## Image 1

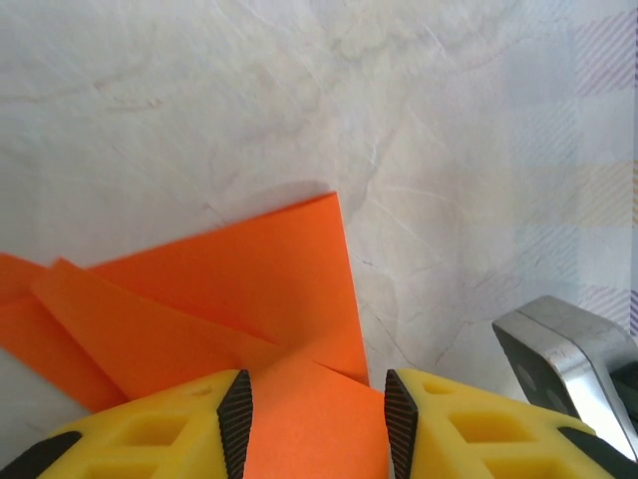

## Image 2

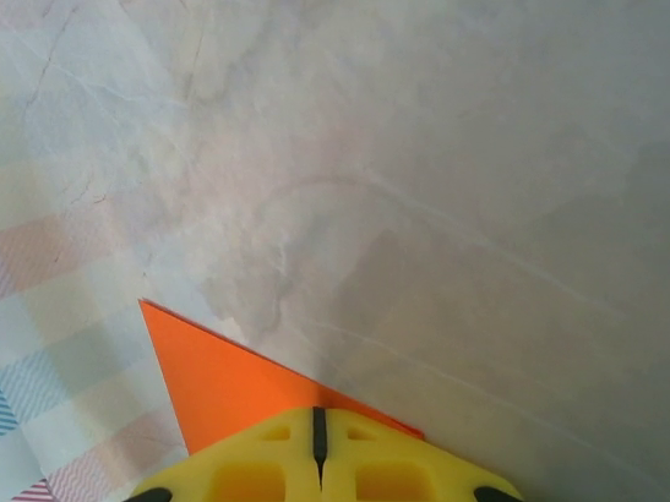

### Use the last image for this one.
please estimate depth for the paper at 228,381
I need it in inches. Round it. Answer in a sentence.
The distance from the camera to the paper at 228,381 is 5 inches.

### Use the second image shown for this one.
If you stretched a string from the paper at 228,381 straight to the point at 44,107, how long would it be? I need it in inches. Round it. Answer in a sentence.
The distance separating the paper at 228,381 and the point at 44,107 is roughly 4 inches.

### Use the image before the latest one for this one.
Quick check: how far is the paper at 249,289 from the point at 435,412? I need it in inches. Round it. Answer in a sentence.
A straight line from the paper at 249,289 to the point at 435,412 would be 2 inches long.

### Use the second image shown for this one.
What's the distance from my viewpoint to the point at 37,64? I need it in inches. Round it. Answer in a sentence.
The distance between the lens and the point at 37,64 is 5 inches.

